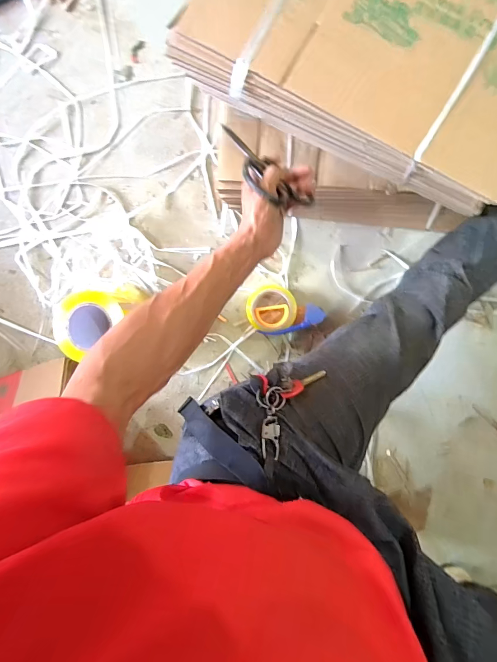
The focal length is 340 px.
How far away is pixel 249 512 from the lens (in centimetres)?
32.6

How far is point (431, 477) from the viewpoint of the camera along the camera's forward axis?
30.13 inches

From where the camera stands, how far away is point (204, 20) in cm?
49.4

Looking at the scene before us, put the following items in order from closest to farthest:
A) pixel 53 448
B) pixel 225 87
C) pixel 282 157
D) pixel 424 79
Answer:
pixel 53 448 < pixel 424 79 < pixel 225 87 < pixel 282 157

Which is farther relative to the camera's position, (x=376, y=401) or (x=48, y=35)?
(x=48, y=35)

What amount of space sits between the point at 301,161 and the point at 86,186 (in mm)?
500

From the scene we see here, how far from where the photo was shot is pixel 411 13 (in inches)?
18.12

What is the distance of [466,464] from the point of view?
2.489 ft

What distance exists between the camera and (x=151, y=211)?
0.781 m

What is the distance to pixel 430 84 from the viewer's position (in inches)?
18.04

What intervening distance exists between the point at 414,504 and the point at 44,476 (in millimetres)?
802

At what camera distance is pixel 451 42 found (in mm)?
452

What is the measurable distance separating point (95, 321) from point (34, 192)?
39.7 cm

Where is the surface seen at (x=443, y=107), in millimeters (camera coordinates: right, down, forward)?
(259, -297, 453)

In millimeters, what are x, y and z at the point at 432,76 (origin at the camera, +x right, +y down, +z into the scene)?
(248, -344, 457)

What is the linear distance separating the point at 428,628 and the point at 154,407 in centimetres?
65.3

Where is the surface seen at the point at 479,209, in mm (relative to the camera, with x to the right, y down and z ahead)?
(355, -187, 526)

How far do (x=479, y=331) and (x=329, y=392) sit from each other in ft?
1.592

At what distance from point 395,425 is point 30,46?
3.887ft

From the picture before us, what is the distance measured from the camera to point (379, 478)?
2.535 feet

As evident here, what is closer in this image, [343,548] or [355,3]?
[343,548]

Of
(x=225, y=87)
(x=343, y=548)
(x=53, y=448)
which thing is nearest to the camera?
(x=53, y=448)

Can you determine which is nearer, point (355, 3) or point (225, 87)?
point (355, 3)
